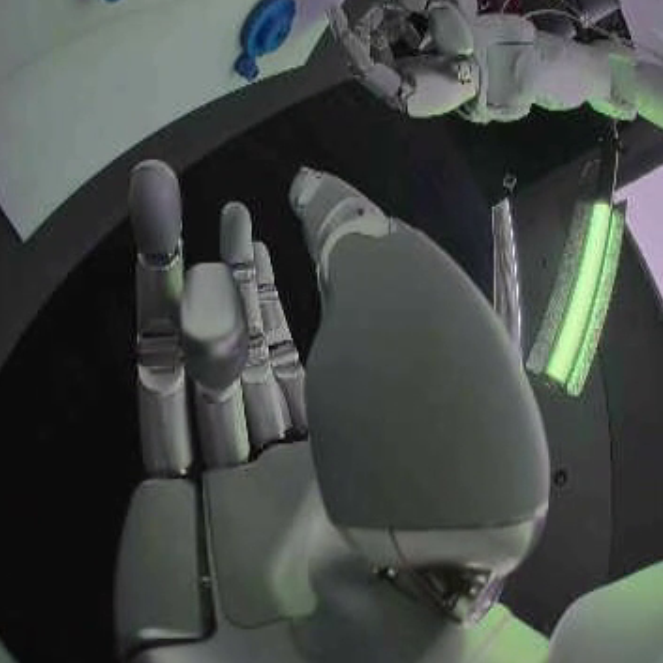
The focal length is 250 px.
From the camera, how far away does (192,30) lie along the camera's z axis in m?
0.111

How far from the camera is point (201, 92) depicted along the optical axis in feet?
0.586

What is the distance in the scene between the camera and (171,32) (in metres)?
0.099

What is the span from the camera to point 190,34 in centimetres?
11.2

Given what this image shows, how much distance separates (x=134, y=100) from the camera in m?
0.118

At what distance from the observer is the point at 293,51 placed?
0.811ft

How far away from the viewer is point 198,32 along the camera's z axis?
0.116 metres

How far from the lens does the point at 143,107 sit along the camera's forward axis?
13.2 centimetres

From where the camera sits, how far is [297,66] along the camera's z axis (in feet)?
0.955
